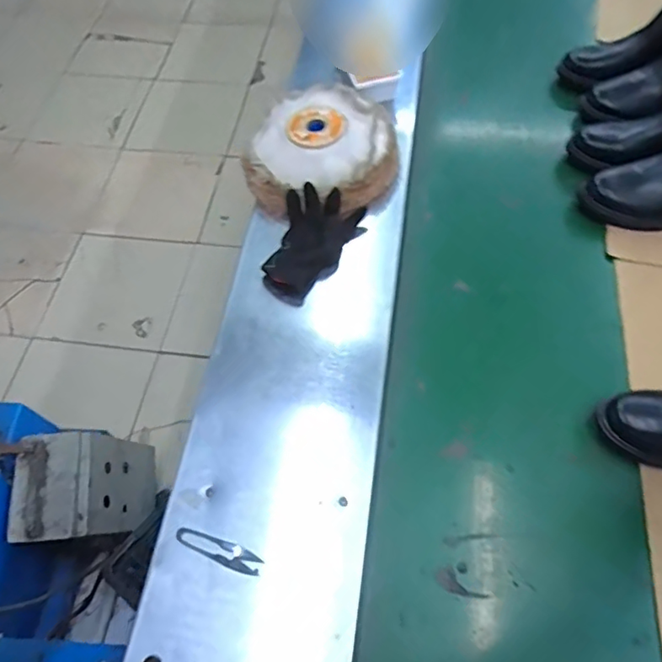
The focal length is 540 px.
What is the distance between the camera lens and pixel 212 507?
0.618 metres

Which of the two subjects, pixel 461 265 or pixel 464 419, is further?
pixel 461 265

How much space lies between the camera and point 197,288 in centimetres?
165.6

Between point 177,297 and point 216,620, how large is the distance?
122.1 centimetres

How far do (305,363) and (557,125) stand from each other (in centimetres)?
62.7

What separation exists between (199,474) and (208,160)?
151.6 centimetres

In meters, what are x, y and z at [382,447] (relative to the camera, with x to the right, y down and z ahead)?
(0.062, 0.140, 0.648)

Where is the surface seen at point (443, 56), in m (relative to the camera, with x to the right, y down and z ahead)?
(0.206, -0.504, 0.989)

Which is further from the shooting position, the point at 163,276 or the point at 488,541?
the point at 163,276

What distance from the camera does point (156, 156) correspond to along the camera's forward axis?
6.312ft

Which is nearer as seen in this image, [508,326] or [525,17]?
[508,326]

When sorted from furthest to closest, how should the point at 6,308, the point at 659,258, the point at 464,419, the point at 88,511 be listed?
1. the point at 6,308
2. the point at 88,511
3. the point at 659,258
4. the point at 464,419

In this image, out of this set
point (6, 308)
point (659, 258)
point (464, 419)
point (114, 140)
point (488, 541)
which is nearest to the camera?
point (488, 541)

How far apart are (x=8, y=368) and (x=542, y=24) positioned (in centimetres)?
160.7

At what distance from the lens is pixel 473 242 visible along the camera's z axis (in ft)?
2.664

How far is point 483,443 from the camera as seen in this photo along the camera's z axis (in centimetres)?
67.0

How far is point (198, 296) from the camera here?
1646mm

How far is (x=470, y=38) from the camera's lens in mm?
1014

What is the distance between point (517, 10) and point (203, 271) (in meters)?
1.076

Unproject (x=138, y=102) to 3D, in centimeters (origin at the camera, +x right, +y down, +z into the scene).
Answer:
(-73.5, -87.4, 206.2)

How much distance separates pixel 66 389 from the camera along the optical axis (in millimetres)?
1533

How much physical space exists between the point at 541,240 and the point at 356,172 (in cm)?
29.8

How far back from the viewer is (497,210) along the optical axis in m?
0.846
